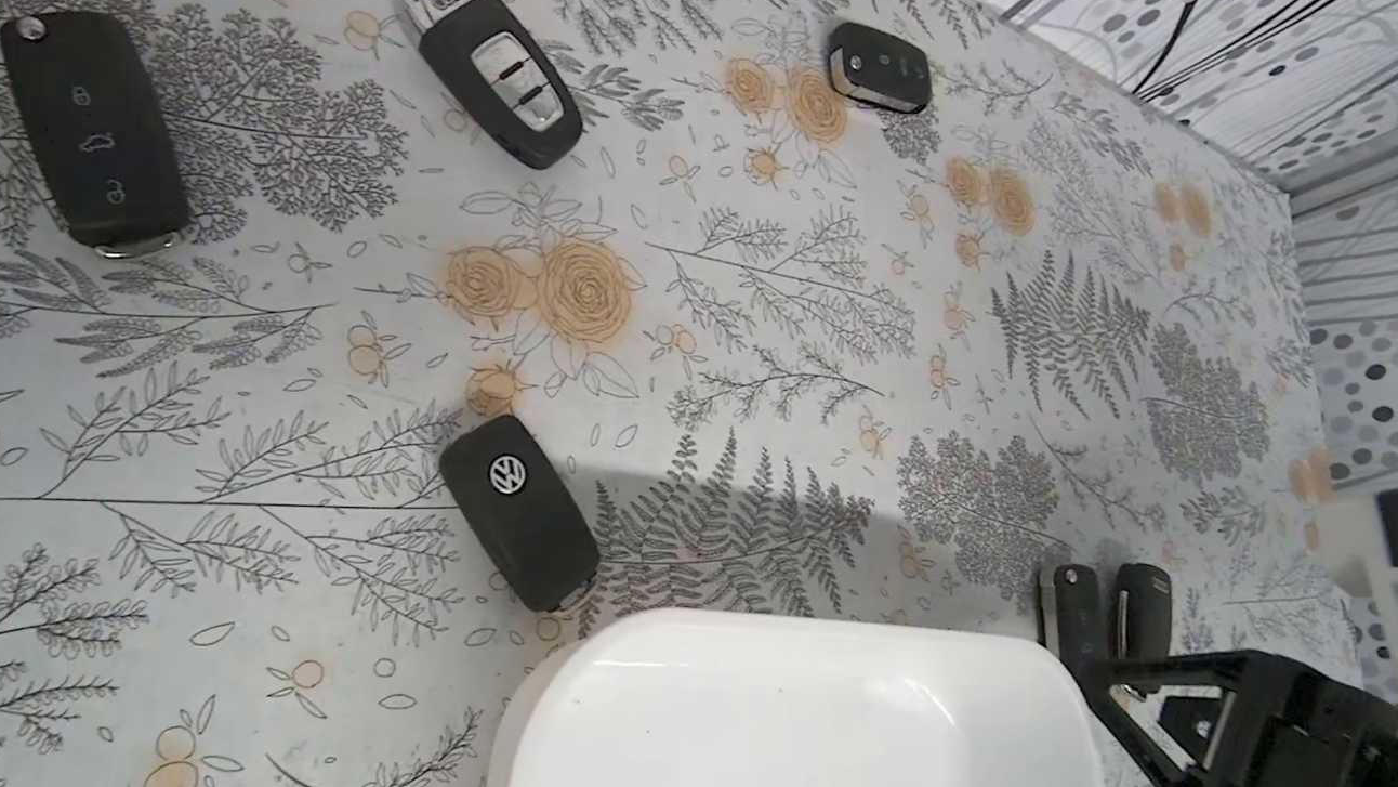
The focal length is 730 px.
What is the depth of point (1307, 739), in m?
0.252
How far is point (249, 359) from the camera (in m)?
0.237
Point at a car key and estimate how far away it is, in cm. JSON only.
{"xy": [483, 52], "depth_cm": 27.8}
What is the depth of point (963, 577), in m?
0.368
